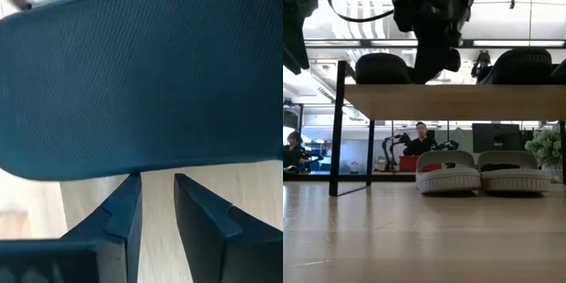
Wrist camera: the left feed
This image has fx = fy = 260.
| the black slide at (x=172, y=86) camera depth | 9.5cm |
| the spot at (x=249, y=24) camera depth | 8.9cm |
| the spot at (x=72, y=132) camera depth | 9.9cm |
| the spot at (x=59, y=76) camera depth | 9.7cm |
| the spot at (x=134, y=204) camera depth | 7.6cm |
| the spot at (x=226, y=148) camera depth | 9.6cm |
